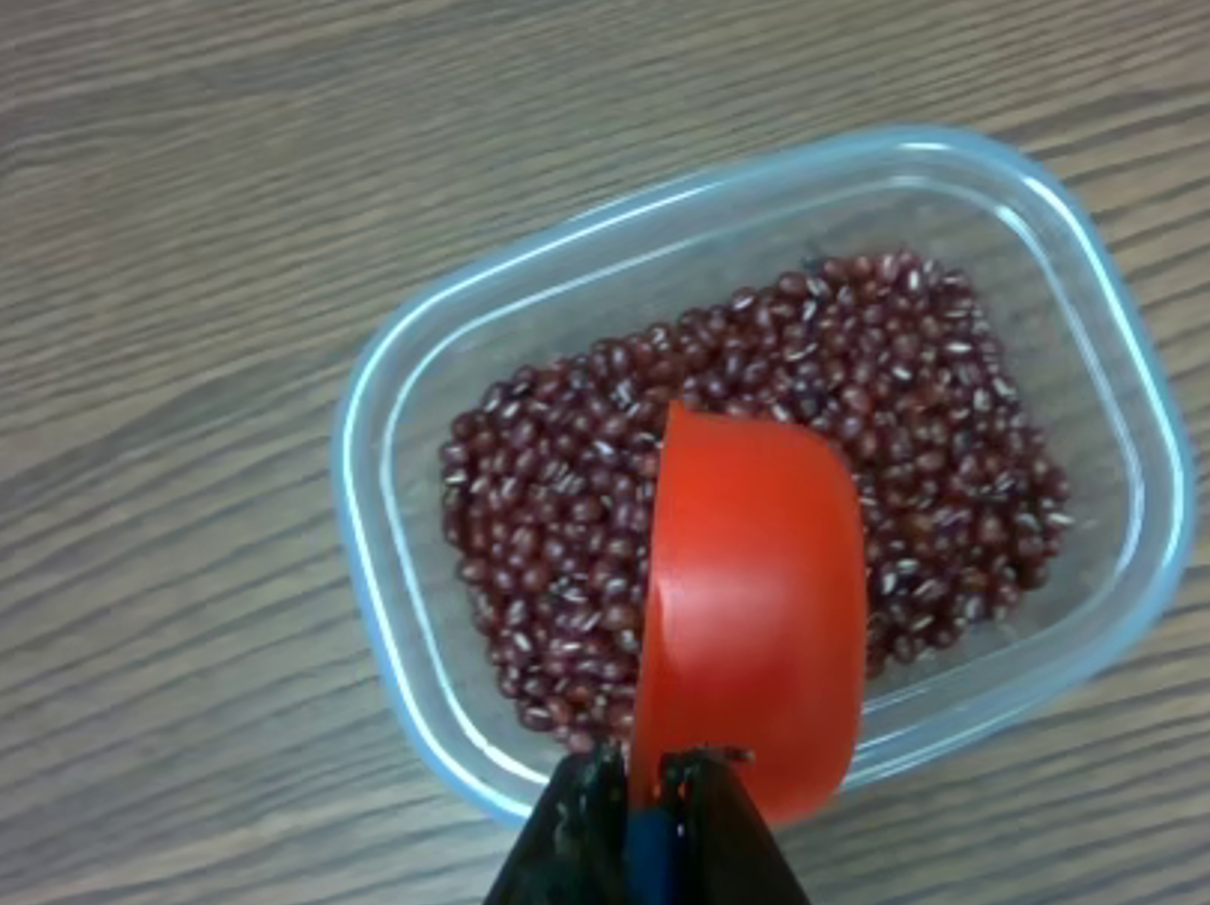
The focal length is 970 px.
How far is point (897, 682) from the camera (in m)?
0.198
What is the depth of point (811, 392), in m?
0.220
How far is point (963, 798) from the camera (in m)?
0.242
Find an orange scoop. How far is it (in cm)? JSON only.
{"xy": [754, 604], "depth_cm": 12.4}
